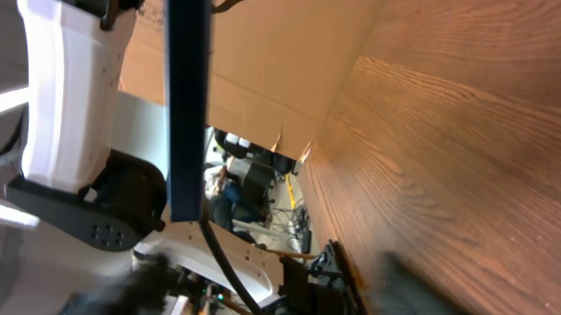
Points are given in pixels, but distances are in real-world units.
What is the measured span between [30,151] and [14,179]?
0.038 m

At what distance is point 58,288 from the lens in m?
3.946

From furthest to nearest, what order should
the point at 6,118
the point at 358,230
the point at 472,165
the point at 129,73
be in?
the point at 6,118 > the point at 129,73 > the point at 358,230 > the point at 472,165

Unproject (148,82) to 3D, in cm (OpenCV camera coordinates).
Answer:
(-37.8, -21.5, 85.6)

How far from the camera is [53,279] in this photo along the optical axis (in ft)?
12.756

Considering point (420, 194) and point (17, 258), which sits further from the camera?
point (17, 258)

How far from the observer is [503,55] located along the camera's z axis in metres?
0.397

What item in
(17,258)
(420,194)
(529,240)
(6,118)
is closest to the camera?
(529,240)

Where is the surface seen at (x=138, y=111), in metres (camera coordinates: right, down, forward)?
(-1.698, -0.554, 3.575)

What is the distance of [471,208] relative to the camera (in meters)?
0.365

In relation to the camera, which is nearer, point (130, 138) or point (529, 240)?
point (529, 240)

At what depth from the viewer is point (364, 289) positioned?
499mm

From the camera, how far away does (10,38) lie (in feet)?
9.492

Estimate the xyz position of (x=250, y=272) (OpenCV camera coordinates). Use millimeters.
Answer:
(-40, 153, 397)

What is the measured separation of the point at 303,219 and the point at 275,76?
210.1 centimetres

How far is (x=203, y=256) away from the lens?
367mm

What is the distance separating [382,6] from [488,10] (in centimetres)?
43.1

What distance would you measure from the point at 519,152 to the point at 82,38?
431mm

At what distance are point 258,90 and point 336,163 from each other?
33.1cm

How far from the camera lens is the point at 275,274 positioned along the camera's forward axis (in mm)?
419

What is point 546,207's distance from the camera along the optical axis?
29.0cm

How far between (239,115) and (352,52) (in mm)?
389

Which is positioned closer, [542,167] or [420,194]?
[542,167]
